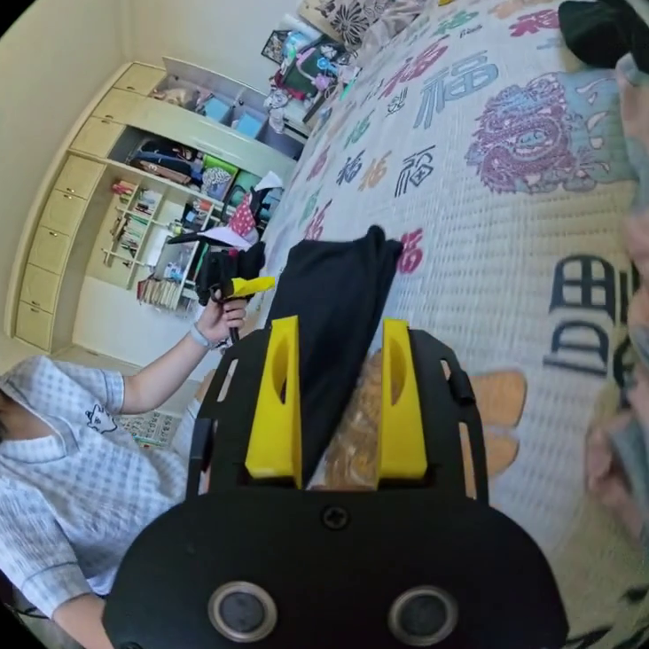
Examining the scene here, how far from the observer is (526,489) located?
3.01 inches

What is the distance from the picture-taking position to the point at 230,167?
7.047 ft

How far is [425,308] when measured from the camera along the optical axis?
172 millimetres

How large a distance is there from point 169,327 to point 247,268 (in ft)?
8.085

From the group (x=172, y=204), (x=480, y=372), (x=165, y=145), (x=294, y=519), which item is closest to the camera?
(x=294, y=519)

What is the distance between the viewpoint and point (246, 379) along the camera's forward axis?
86 millimetres

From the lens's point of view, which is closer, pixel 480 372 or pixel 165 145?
pixel 480 372

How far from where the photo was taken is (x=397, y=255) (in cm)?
21.3

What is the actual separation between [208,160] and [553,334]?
2885mm

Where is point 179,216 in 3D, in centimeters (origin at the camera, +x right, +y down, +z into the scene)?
(-164.4, -120.1, 240.3)

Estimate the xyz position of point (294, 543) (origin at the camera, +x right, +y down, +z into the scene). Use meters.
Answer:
(-0.007, 0.045, 0.039)

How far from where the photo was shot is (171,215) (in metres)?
2.364

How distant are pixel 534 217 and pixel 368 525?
0.176 m

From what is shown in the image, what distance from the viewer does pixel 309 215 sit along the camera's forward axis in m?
0.502

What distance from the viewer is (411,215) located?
21.6 centimetres

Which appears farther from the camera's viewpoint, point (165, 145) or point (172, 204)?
point (172, 204)

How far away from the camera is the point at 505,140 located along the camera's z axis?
134 millimetres

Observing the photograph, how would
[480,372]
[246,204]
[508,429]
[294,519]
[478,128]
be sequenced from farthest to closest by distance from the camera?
[246,204] → [478,128] → [480,372] → [508,429] → [294,519]

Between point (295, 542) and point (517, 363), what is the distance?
0.415ft

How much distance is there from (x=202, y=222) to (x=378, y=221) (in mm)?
2549

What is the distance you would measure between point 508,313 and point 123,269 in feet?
10.704

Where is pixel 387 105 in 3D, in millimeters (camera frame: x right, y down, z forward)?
(110, -410, 350)

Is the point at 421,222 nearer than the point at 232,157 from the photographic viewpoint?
Yes
